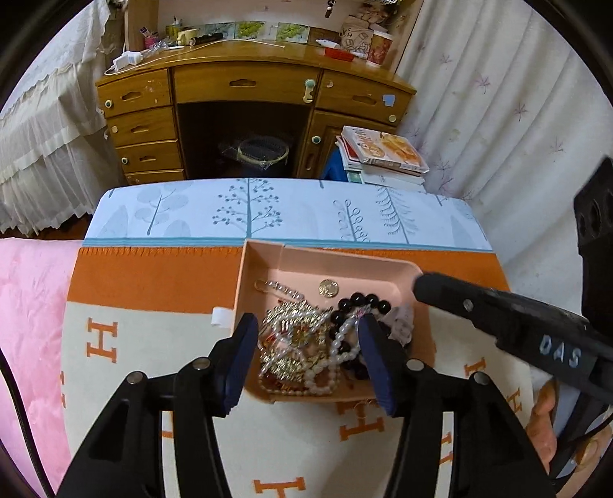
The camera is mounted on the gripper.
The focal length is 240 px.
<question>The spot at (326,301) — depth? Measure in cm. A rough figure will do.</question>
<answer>about 24 cm</answer>
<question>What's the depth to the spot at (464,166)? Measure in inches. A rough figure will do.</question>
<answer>about 21 in</answer>
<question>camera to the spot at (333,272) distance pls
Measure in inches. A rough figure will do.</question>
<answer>about 10 in</answer>
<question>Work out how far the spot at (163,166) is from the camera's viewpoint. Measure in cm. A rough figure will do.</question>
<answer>about 82 cm</answer>
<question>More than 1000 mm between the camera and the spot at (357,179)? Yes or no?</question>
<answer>no</answer>
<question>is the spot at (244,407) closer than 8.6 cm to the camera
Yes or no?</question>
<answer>no</answer>
